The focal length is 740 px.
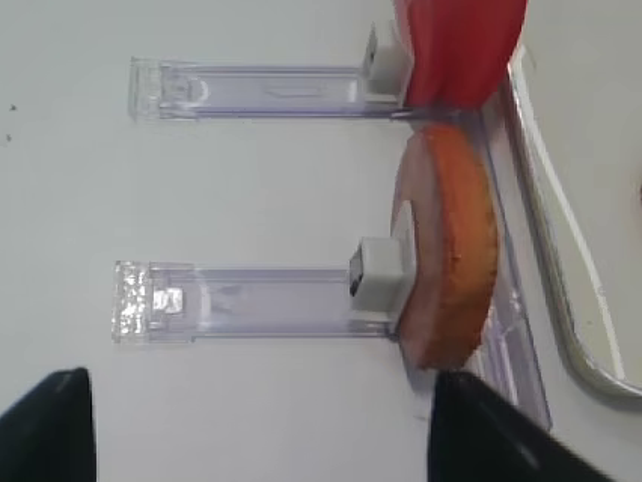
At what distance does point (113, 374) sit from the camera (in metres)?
0.32

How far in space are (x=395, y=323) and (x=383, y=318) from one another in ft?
0.05

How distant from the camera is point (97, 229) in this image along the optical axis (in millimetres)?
353

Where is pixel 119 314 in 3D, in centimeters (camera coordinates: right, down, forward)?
(-9.2, 3.4, 33.2)

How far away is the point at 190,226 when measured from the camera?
359mm

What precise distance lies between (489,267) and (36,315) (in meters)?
0.20

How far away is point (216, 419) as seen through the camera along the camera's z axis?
0.31 metres

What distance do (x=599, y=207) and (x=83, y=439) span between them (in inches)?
13.15

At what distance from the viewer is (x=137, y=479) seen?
0.30 meters

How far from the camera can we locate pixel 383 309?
332mm

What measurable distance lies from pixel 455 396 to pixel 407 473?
218mm

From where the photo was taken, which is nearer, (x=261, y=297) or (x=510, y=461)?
(x=510, y=461)

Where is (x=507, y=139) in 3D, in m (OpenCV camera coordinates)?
(0.097, -0.054, 0.399)

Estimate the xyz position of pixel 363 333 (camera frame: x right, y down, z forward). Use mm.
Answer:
(19, 42, 339)

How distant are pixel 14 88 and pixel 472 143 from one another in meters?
0.25

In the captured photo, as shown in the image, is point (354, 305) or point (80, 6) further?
point (80, 6)

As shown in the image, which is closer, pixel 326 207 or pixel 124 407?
pixel 124 407

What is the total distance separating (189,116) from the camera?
392 millimetres

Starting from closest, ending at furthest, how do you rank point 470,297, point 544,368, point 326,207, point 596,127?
point 470,297, point 544,368, point 326,207, point 596,127

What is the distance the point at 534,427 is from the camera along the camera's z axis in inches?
3.94

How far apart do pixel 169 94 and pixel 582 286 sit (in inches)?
9.16

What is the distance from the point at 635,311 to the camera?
36.2cm

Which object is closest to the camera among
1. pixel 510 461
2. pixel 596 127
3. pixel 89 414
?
pixel 510 461
